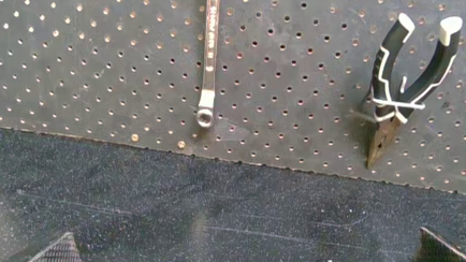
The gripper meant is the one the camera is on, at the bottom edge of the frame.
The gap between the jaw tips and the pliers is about 0.25 metres.
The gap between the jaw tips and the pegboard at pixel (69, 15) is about 0.32 metres.
